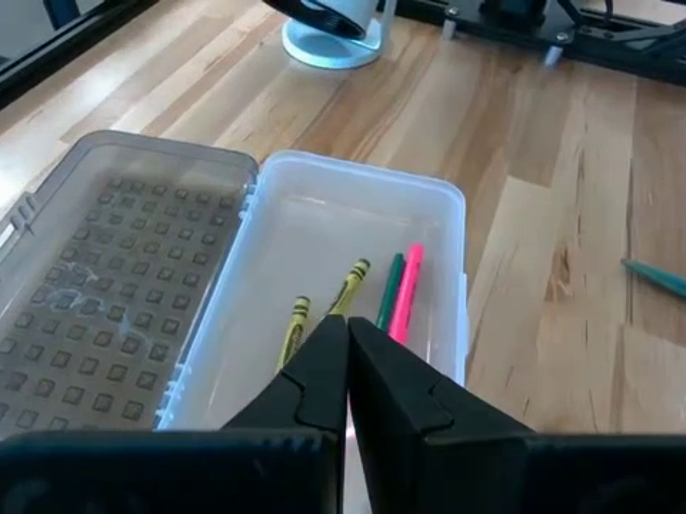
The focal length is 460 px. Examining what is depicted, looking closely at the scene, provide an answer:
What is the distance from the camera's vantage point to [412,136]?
39.3cm

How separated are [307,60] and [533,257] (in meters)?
0.28

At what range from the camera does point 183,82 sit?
16.41 inches

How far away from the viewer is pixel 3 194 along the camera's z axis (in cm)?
31.8

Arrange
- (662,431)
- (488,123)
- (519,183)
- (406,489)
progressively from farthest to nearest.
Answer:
1. (488,123)
2. (519,183)
3. (662,431)
4. (406,489)

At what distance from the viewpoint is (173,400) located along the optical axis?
205 mm

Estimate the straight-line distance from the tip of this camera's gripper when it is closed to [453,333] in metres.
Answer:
0.15

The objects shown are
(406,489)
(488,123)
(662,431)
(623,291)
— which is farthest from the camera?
(488,123)

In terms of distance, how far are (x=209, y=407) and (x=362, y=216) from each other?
6.45 inches

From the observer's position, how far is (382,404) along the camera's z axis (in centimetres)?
7.5

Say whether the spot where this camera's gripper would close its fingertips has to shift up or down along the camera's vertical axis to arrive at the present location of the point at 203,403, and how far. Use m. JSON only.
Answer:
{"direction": "down", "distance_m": 0.057}

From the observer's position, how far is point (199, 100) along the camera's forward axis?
1.319ft

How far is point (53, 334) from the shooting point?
0.826 ft

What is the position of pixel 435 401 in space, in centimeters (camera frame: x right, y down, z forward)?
(1.3, 2.1, 6.7)

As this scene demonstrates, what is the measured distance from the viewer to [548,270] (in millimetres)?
318

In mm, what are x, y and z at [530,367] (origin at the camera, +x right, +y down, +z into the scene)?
(107, 64, 273)

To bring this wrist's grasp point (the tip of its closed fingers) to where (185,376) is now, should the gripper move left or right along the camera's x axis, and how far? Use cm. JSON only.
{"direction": "left", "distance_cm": 7.8}

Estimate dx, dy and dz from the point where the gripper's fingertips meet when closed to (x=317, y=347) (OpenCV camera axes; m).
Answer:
(-0.007, -0.003, -0.023)

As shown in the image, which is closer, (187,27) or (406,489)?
(406,489)

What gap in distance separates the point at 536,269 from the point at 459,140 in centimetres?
13.4

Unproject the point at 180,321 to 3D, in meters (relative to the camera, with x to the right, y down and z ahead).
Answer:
(-0.095, 0.038, 0.265)

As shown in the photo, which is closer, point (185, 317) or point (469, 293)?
point (185, 317)

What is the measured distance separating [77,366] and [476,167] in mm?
312

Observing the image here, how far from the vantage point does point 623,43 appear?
469mm

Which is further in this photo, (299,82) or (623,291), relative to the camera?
(299,82)

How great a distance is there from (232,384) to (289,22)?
0.38 meters

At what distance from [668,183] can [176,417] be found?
398 mm
